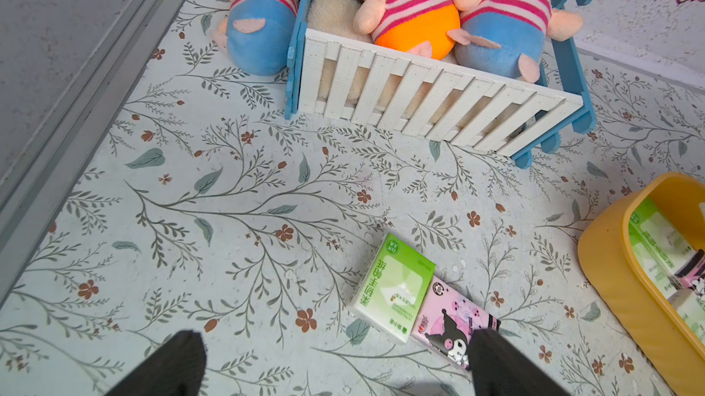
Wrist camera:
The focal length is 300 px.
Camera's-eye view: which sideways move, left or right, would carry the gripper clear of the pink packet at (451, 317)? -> Left.
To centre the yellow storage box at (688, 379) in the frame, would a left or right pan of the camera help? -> Right.
